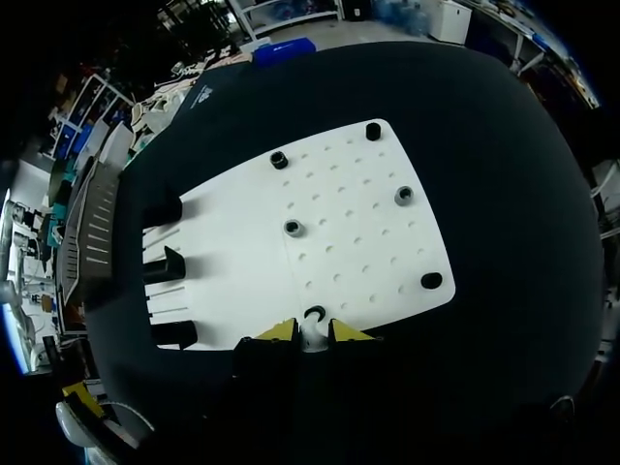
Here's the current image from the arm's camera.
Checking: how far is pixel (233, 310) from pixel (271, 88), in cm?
25.2
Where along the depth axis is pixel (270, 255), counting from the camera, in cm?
14.9
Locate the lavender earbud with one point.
lavender earbud not visible
